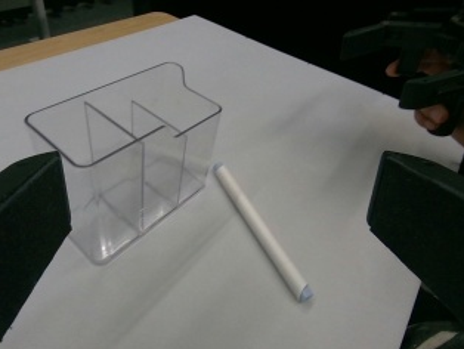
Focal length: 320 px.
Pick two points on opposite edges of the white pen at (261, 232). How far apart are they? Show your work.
Actual span ≈ 14.1 cm
Endpoints: (217, 164), (306, 299)
Span in pixels = √((306 − 217)² + (299 − 164)²) = 162 px
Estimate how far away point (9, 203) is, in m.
0.07
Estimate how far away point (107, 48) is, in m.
0.49
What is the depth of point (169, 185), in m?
0.25
